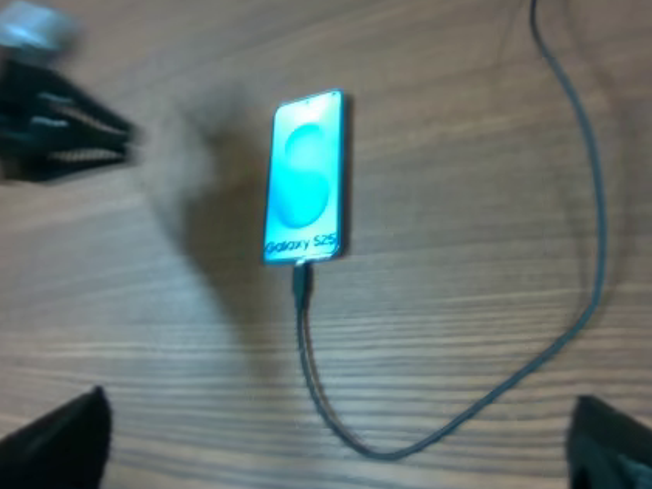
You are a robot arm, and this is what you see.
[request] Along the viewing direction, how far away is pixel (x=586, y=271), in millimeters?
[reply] 296
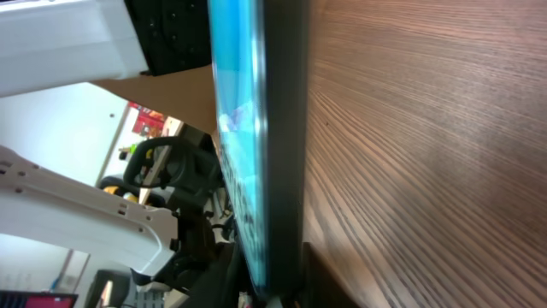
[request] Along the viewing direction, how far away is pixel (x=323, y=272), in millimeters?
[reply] 70
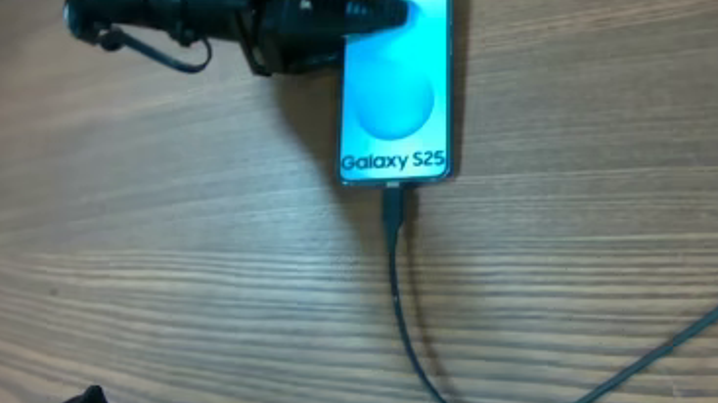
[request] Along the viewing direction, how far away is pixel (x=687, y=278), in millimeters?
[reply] 285
